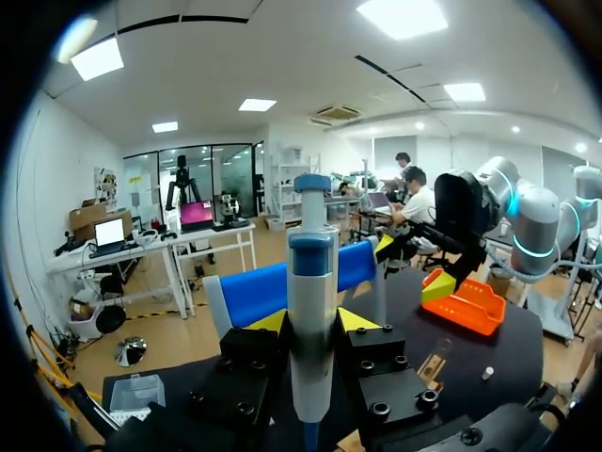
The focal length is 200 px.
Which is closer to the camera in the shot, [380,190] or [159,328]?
[159,328]

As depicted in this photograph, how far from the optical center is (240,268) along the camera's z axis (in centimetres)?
256.0

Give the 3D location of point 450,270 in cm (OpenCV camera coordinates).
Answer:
(15.5, 4.0, 17.9)

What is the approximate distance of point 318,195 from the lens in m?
0.09

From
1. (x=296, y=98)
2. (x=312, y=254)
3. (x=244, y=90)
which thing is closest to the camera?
(x=312, y=254)

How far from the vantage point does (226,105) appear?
2913 millimetres

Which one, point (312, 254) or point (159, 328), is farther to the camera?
point (159, 328)

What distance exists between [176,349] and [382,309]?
1.60m

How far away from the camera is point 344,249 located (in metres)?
0.32

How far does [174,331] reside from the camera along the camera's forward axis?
1298mm

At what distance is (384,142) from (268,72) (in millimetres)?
4804

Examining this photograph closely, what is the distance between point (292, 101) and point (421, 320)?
3853mm

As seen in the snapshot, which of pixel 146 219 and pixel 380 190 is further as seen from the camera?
pixel 146 219

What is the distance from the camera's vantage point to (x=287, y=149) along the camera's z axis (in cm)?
456.7

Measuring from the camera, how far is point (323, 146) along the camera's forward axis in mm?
5311

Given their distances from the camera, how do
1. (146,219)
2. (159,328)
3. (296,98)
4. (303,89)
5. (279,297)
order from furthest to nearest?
(146,219)
(296,98)
(303,89)
(159,328)
(279,297)

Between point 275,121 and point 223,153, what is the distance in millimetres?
1791

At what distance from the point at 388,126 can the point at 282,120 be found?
2.64 meters

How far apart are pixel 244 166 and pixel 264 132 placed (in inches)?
49.87

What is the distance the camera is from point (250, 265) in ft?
8.84

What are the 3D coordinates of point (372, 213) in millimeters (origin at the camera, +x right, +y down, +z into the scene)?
(711, -246, 2194)

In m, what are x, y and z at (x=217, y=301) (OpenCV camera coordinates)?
(-0.107, 0.078, 0.205)

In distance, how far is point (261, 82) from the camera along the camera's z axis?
2.23 m
